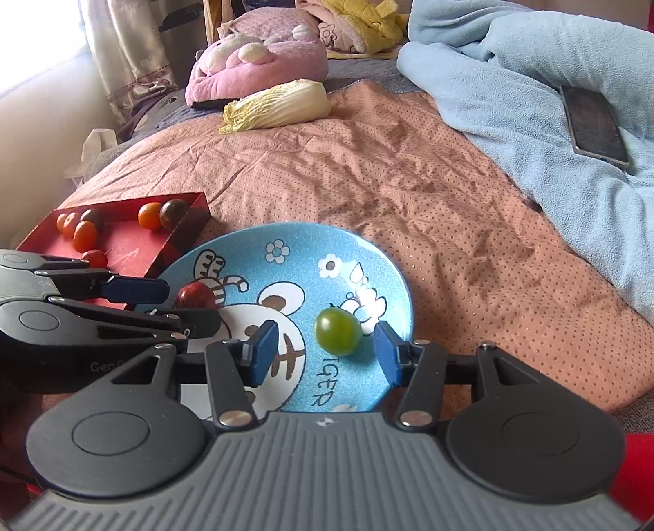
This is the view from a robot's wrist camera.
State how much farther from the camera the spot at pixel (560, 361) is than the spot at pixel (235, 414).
0.090 m.
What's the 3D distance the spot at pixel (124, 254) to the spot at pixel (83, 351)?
0.267 m.
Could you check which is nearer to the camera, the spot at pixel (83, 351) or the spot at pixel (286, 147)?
The spot at pixel (83, 351).
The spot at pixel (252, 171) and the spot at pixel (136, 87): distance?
1.482 m.
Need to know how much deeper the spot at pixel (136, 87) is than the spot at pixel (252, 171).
0.841 m.
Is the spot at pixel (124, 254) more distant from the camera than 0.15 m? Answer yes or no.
Yes.
